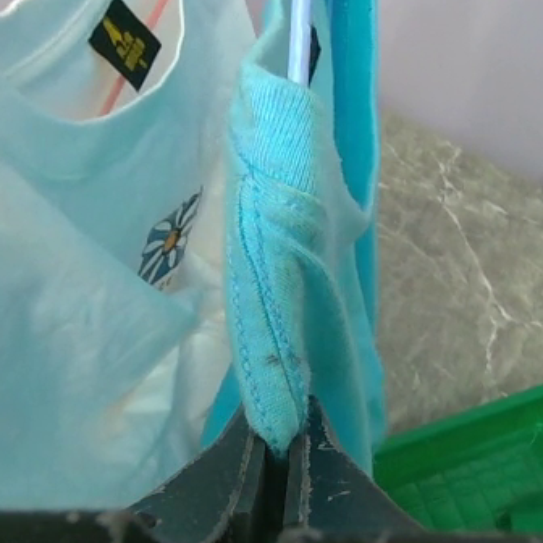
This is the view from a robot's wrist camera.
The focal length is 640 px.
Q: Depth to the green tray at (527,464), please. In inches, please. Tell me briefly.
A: Roughly 22.2 inches from the viewpoint.
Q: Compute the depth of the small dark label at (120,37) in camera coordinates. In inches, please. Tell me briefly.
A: Roughly 11.9 inches from the viewpoint.
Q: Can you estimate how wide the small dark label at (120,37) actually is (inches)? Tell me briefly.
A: Roughly 1.2 inches.
